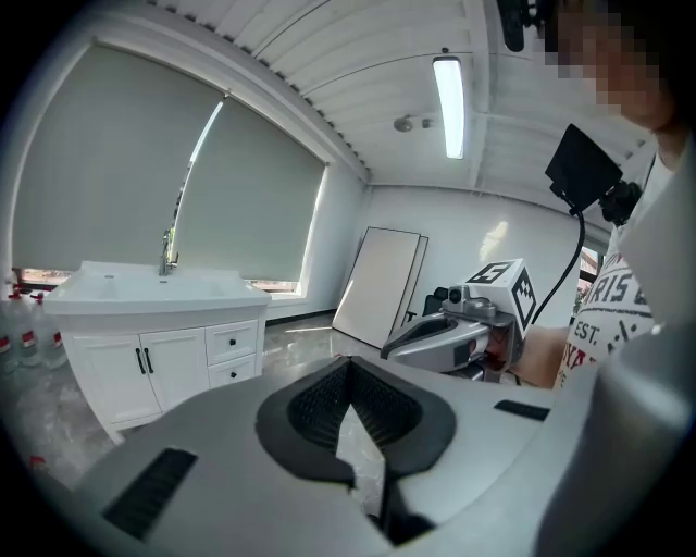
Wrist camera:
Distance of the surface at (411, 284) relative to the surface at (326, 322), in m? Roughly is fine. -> 1.61 metres
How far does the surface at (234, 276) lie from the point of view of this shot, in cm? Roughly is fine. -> 111 centimetres
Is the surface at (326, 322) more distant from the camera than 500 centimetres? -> nope
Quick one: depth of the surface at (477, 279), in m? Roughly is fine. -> 0.17 metres
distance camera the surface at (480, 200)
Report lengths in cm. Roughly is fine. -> 229 centimetres
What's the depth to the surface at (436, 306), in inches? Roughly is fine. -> 87 inches
